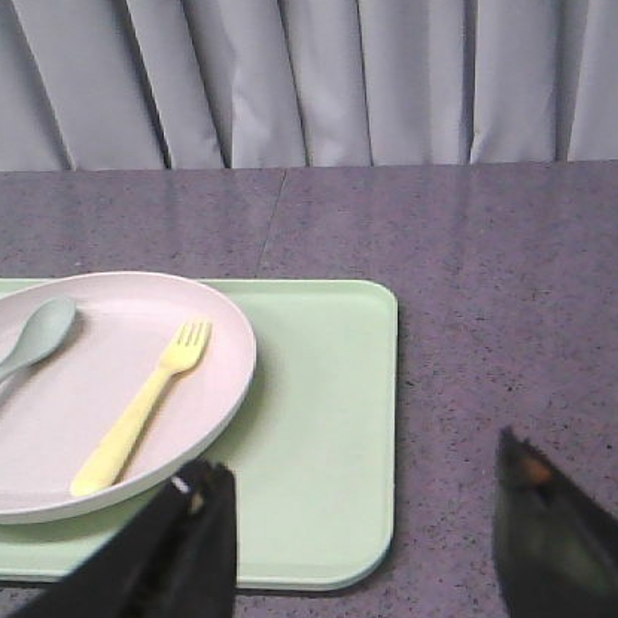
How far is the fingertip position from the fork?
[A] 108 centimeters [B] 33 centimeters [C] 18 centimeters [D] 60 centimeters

[B]

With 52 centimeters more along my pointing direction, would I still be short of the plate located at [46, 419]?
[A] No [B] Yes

[A]

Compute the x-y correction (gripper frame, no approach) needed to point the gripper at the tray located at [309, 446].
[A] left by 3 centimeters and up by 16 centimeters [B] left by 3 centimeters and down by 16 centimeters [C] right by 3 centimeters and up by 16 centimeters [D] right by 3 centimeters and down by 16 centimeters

[B]

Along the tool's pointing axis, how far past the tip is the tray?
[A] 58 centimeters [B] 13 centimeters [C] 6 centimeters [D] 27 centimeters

[D]

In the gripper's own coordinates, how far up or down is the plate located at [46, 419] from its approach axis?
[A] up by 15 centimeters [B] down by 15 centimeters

[B]

